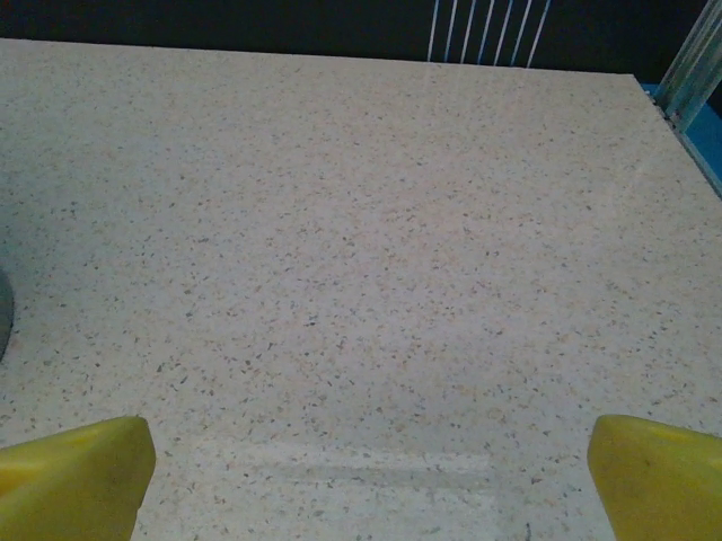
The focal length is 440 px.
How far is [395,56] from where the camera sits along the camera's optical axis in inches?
19.18

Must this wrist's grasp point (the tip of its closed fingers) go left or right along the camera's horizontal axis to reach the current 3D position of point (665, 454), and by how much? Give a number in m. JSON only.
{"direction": "right", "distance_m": 0.048}

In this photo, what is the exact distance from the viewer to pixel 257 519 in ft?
0.647

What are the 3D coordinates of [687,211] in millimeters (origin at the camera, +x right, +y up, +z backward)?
(253, 50, -340)

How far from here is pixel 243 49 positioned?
486mm

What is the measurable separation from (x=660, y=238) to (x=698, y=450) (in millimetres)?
302

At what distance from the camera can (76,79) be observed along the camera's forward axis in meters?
0.433

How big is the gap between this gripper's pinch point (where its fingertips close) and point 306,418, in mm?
143

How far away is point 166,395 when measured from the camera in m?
0.232

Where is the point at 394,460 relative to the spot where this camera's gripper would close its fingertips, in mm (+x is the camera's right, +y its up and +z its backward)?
(14, -56, -123)

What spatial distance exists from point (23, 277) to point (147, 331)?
97 millimetres

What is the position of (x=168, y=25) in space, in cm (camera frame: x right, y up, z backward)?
(-20.8, 26.8, -46.9)

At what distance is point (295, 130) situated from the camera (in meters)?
0.390

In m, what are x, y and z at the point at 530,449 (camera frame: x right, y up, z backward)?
(0.085, -0.088, -0.221)

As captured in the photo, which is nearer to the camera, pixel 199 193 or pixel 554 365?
pixel 554 365

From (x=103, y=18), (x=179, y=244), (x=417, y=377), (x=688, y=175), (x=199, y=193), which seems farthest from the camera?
(x=103, y=18)

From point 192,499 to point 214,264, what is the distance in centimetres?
14.3

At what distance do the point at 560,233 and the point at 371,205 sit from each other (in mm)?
139

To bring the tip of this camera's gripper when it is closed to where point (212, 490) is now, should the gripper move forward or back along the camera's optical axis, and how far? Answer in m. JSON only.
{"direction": "forward", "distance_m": 0.111}

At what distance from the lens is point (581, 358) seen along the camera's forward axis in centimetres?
25.5

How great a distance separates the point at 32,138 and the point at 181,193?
15.7cm

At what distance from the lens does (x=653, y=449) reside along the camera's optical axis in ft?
0.243

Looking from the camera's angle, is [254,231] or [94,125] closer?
[254,231]

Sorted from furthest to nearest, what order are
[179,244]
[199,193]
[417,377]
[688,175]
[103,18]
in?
[103,18]
[688,175]
[199,193]
[179,244]
[417,377]

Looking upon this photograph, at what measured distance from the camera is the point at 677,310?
279mm

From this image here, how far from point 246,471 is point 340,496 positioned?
0.046 meters
